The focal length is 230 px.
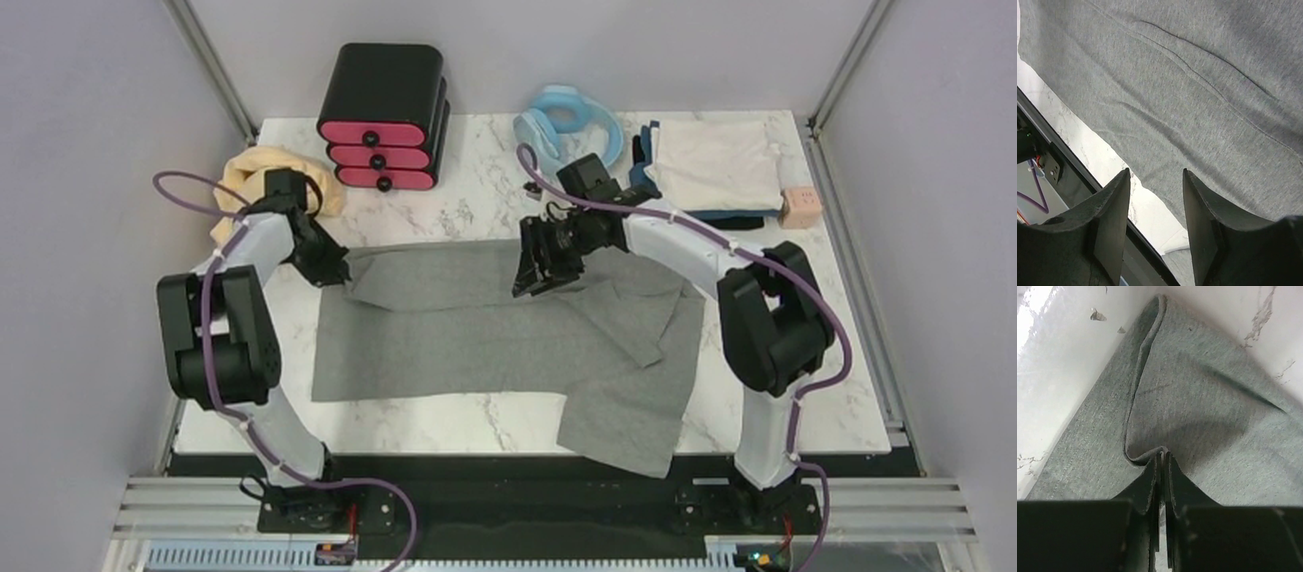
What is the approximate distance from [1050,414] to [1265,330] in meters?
0.152

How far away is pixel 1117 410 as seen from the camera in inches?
6.23

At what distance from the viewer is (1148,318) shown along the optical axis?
13.0cm

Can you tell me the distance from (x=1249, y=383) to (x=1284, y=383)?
0.040 meters

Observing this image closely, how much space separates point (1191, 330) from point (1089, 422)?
3.42 inches

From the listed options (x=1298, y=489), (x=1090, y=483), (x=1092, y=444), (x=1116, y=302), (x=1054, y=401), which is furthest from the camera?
(x=1298, y=489)

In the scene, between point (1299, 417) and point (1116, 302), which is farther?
point (1299, 417)

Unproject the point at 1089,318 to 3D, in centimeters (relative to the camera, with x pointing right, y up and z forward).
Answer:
(-3.8, 5.9, 12.6)

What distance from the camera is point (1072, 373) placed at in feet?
0.459

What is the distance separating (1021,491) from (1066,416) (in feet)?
0.249

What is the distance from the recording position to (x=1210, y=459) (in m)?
0.197

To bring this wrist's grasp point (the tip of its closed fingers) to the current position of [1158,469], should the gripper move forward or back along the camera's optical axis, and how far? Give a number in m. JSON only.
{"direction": "back", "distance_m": 0.033}

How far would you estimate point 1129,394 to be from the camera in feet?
0.506

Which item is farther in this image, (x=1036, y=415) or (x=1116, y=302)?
(x=1036, y=415)

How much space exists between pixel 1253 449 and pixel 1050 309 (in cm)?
18.4

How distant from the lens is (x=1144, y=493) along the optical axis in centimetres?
8.5

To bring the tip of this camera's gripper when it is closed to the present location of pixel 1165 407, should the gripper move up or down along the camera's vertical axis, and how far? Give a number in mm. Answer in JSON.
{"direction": "up", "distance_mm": 35}

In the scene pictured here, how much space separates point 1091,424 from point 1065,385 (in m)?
0.031

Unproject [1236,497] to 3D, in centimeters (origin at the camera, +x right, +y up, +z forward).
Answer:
(8.3, -7.4, 25.0)

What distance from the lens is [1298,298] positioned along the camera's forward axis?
146 mm

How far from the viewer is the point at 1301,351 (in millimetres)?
169

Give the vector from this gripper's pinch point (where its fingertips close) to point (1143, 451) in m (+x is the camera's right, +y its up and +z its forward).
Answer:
(-0.015, 0.002, 0.032)

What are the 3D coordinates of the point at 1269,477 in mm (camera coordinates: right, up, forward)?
(113, -49, 236)

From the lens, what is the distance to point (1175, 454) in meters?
0.187

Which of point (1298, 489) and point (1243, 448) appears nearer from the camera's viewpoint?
point (1243, 448)

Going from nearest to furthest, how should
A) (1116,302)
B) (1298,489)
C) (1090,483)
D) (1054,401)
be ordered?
1. (1116,302)
2. (1054,401)
3. (1090,483)
4. (1298,489)

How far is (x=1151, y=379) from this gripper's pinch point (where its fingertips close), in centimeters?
5.2
